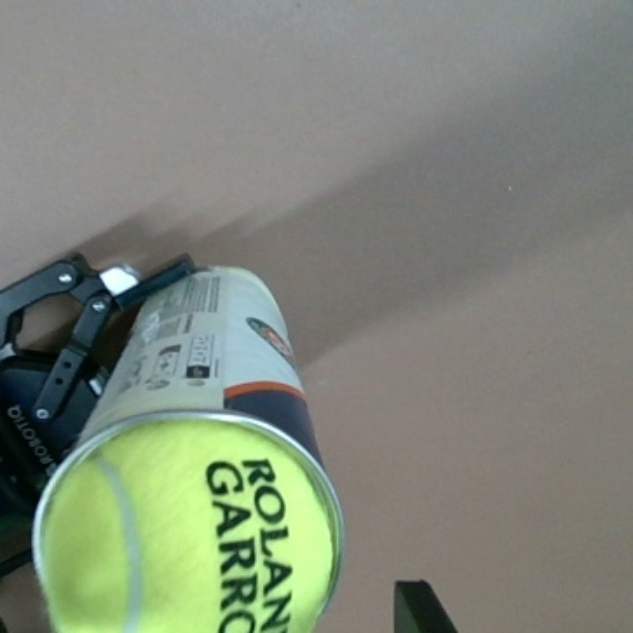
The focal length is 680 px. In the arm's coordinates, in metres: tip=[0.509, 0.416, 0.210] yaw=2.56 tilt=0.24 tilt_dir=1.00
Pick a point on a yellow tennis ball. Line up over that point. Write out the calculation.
Yellow tennis ball: at (187, 560)
Going straight down, the gripper lands at: (197, 593)
Gap right in the image ≈ 0.000 m
Gap up in the image ≈ 0.026 m
Image right, in the arm's axes = (cos(yaw), sin(yaw)) = (cos(2.56), sin(2.56)) = (-0.836, 0.549)
Image up, in the arm's axes = (-sin(yaw), cos(yaw)) = (-0.549, -0.836)
Move = gap right × image right + gap up × image up = 0.000 × (-0.836, 0.549) + 0.026 × (-0.549, -0.836) = (-0.014, -0.022) m
Target = tip + move = (0.509, 0.416) + (-0.014, -0.022) = (0.495, 0.394) m
Length of the move = √((-0.014)² + (-0.022)²) = 0.026 m
Lined up to begin with (within 0.02 m)? 0.026 ≥ 0.02, so no
